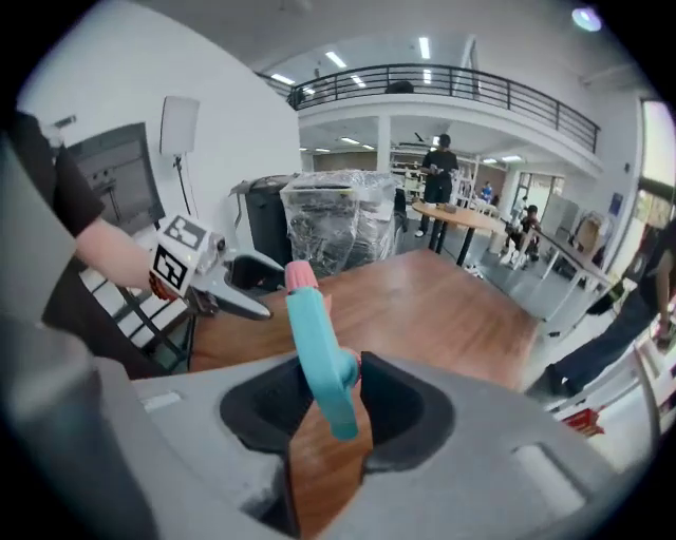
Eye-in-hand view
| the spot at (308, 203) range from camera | 66.7 cm |
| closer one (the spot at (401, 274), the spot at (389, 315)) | The spot at (389, 315) |
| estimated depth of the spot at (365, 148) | 381.0 cm |
